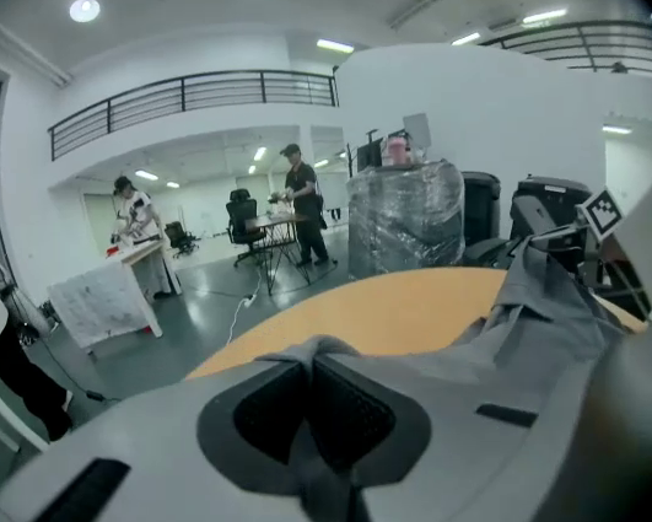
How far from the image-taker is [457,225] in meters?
0.958

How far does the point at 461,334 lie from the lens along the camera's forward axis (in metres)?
0.242

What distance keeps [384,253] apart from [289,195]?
1.529 meters

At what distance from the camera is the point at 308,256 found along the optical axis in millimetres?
2553

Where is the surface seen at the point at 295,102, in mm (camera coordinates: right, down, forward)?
(-554, -3238, 3074)

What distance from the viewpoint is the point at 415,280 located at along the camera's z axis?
1.364ft

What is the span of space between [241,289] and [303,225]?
3.650 ft

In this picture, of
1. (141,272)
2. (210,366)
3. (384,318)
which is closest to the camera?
(210,366)

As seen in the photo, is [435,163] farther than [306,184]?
No

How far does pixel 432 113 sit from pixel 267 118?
272.3 centimetres

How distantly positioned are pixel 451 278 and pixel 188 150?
4759 millimetres

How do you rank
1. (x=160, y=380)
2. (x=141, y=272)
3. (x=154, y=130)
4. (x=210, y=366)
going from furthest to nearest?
(x=154, y=130) → (x=141, y=272) → (x=160, y=380) → (x=210, y=366)

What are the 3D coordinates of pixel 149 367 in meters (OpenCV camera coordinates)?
(-1.264, 0.791, 0.890)

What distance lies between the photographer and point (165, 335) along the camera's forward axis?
1.224 meters

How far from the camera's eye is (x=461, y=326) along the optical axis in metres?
0.260

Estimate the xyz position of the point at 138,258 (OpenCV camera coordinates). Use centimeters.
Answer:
(-158.3, -2.3, 112.8)

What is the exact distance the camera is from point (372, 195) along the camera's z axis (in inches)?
40.86

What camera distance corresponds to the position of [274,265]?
8.698 feet

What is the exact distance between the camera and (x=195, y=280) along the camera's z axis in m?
2.366

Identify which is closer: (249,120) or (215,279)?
(215,279)

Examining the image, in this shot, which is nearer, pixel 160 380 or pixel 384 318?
pixel 384 318

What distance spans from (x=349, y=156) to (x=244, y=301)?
2.752 m

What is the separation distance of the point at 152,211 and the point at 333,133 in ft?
12.660
